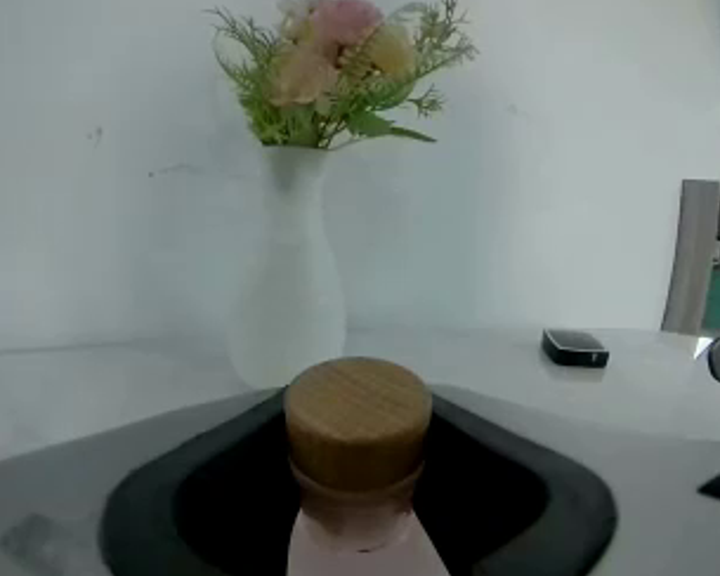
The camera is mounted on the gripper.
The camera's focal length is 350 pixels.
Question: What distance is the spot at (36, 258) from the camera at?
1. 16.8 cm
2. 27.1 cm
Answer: 2

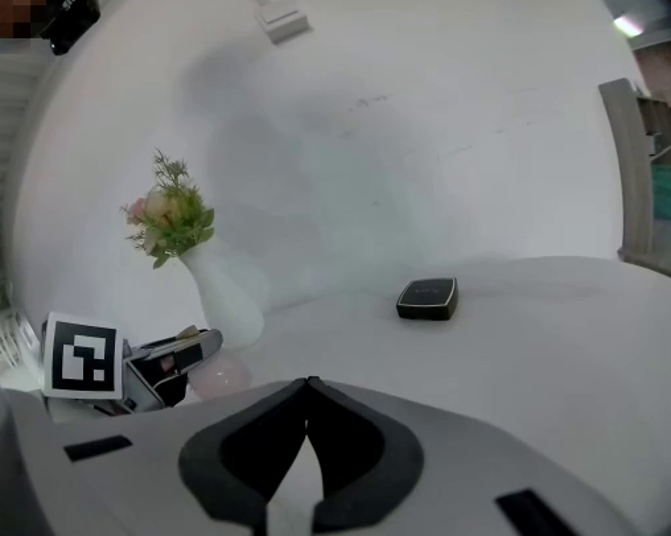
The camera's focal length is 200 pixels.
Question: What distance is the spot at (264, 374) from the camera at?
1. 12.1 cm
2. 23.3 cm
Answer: 2

